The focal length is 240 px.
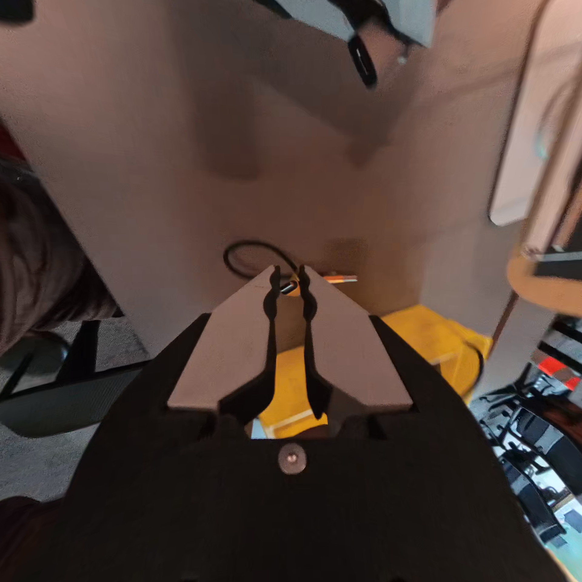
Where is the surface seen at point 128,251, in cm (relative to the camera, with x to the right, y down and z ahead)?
(-14.8, -3.6, 22.2)

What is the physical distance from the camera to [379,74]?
11.5 centimetres

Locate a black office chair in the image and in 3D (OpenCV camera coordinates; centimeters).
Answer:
(63,403), at (-32.9, 16.2, 35.3)

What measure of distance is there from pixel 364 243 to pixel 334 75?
0.529ft

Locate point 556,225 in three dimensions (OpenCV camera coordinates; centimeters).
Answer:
(25.7, -6.3, 23.6)

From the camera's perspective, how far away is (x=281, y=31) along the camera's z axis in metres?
0.180

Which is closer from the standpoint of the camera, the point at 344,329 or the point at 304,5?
the point at 344,329

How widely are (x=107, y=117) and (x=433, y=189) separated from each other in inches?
12.45

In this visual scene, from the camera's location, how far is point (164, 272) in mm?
241

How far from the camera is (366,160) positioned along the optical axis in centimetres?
24.5

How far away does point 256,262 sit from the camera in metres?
0.265

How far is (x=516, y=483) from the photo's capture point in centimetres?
271.7

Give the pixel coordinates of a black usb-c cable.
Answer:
(262, 244)

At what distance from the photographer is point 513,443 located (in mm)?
2979

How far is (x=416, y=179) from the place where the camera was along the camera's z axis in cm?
27.2

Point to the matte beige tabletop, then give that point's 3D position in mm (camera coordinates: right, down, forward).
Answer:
[157,157], at (-106, -106, 195)

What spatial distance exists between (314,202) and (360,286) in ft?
0.433

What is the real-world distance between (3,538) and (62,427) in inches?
6.86

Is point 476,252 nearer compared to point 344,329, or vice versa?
point 344,329
